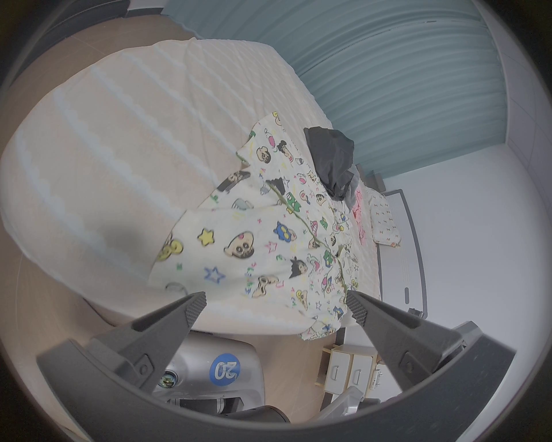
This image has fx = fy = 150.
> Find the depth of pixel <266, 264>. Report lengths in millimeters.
235 millimeters
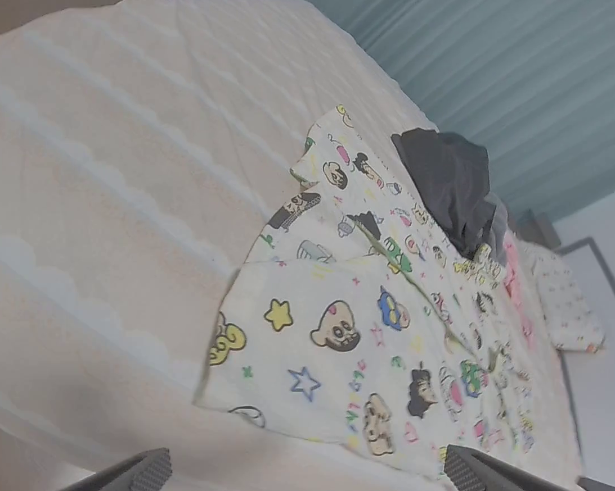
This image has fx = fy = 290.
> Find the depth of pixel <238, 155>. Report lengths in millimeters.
272 millimeters
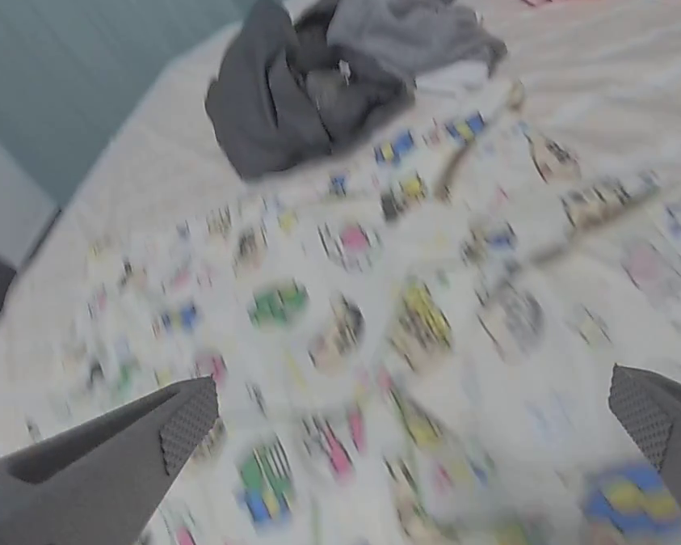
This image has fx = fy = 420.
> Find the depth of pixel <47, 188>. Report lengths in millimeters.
2164 millimeters
